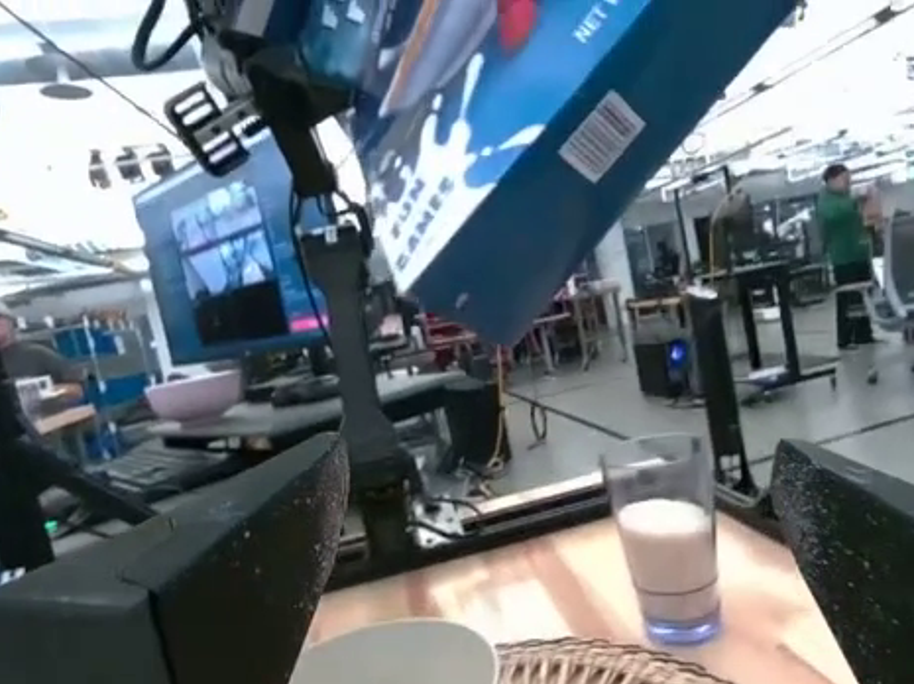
- gap fingertips the barcode at pixel column 604, row 136: 16.0 cm.
